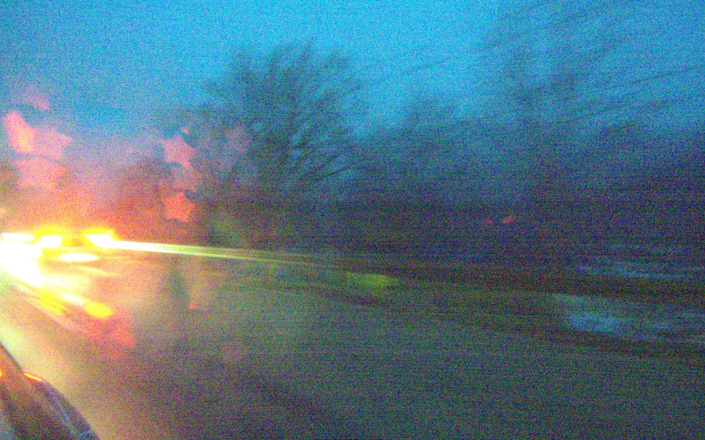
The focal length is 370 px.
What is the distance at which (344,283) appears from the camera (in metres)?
25.1

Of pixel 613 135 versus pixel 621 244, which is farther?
pixel 621 244

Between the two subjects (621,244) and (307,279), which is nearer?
(621,244)

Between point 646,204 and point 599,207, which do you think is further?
point 599,207

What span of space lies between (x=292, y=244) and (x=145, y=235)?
127ft

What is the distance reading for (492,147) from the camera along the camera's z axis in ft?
74.7

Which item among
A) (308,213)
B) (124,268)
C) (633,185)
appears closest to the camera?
(124,268)

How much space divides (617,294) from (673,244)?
635 inches

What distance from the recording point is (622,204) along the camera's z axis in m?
18.4

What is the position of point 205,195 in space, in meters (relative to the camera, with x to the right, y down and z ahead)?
(-15.28, -2.42, 39.51)

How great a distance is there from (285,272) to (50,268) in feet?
62.5

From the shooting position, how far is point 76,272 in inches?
362

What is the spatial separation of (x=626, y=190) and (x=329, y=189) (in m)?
24.3

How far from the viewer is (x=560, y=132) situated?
1829cm

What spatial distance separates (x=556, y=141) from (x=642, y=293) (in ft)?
52.2

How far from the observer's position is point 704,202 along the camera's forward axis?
17.8 metres

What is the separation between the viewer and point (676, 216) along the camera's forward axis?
1585 centimetres

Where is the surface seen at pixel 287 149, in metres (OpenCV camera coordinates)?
(-4.71, -5.33, 28.86)

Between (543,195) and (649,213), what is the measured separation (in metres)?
4.42

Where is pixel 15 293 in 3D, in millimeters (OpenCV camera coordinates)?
(-7347, 1621, 8128)

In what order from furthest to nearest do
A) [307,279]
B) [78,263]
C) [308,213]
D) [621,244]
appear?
[308,213]
[307,279]
[621,244]
[78,263]

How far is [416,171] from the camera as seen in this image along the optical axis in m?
21.5

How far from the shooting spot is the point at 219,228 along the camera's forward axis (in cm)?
3829
